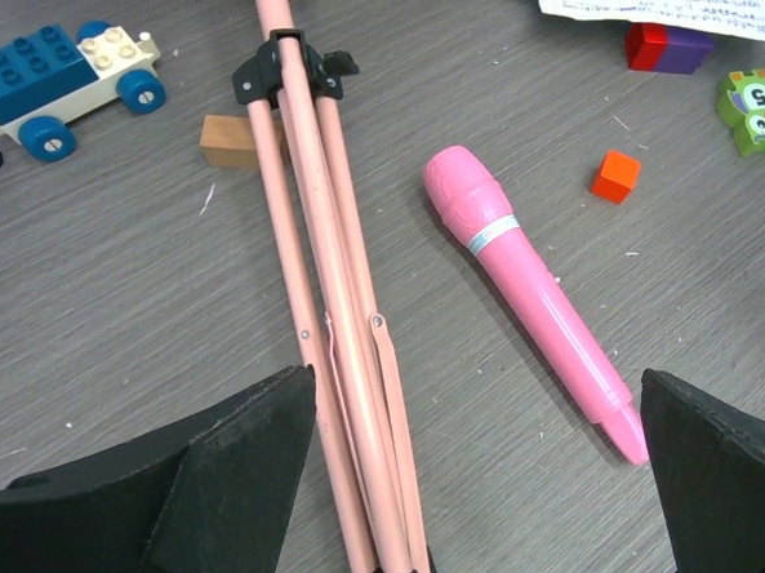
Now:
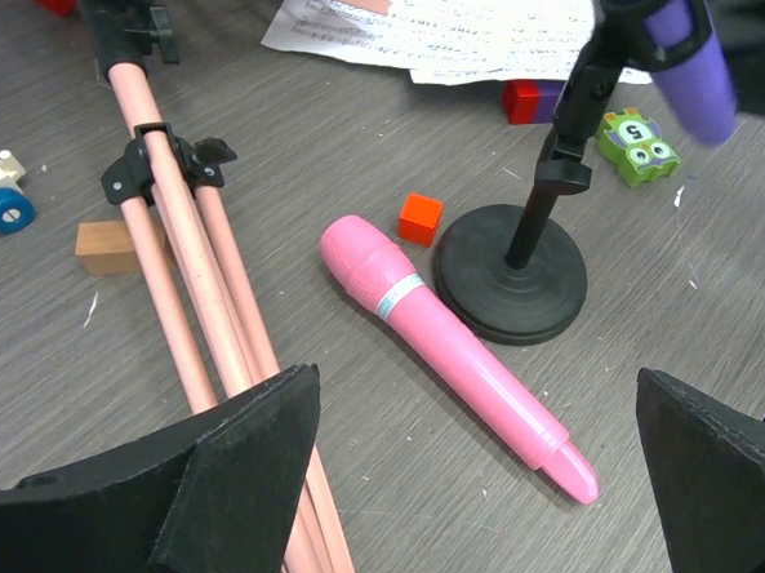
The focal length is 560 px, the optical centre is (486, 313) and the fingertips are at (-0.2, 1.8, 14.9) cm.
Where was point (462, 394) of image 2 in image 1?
[536, 339]
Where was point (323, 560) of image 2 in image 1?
[393, 473]
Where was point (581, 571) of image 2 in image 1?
[618, 523]
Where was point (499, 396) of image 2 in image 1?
[571, 348]
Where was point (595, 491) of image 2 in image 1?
[646, 454]
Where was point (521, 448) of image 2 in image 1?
[584, 401]
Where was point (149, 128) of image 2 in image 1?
[284, 34]
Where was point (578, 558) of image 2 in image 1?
[617, 511]
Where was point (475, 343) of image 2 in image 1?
[556, 292]
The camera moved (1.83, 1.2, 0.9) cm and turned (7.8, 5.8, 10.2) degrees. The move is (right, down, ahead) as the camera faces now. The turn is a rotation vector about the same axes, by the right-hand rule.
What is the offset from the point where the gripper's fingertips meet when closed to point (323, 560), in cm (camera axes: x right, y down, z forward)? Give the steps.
In image 1: (393, 473)
Lens distortion: small
Corrected for the turn = (393, 473) rotated by (-7.8, -5.8, -10.2) degrees = (367, 584)
Disparity in x = 367 - 323 = 44 px
Pixels from centre = 367 - 486 = -119 px
Depth = (focal length * move right - pixels from centre * move ahead) / disparity = (560 * 1.83 - (-119) * 0.9) / 44 = (1024.8 - (-107.1)) / 44 = 1131.9 / 44 = 25.7 cm
Right of the camera ~ -7.6 cm
Down from the camera ~ 11.5 cm
From the fingertips = (right, down, depth) - fingertips = (-7.6, 11.5, 25.7) - (-0.2, 1.8, 14.9) = (-7.4, 9.7, 10.8) cm
Between the fingers? no
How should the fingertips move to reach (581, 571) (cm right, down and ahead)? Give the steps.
In image 1: (618, 523)
Lens distortion: small
Corrected for the turn = (618, 523) rotated by (-7.8, -5.8, -10.2) degrees = (609, 585)
Disparity in x = 609 - 581 = 28 px
Pixels from centre = 609 - 486 = 123 px
Depth = (focal length * move right - pixels from centre * move ahead) / disparity = (560 * 1.83 - 123 * 0.9) / 28 = (1024.8 - 110.7) / 28 = 914.1 / 28 = 32.6 cm
Right of the camera ~ 5.6 cm
Down from the camera ~ 15.1 cm
From the fingertips = (right, down, depth) - fingertips = (5.6, 15.1, 32.6) - (-0.2, 1.8, 14.9) = (5.8, 13.3, 17.7) cm
Between the fingers? no
